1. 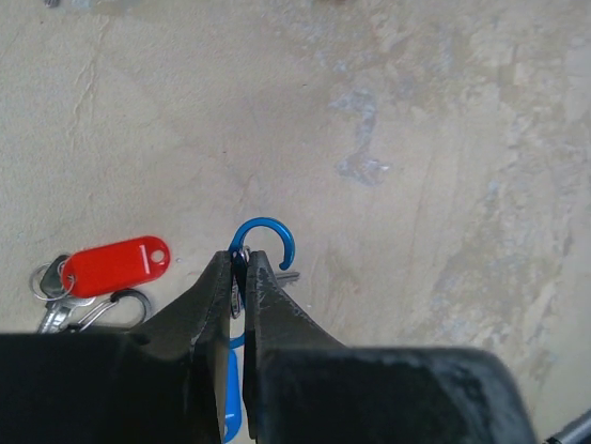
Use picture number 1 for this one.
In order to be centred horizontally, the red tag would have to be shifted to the right.
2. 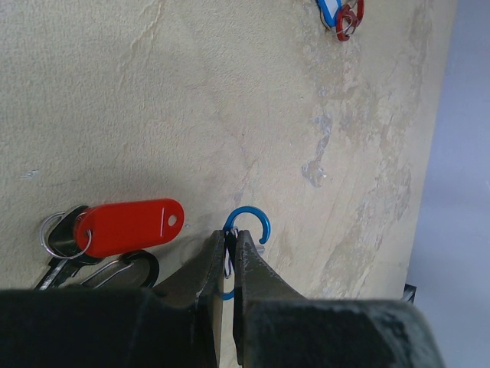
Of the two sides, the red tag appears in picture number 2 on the left.
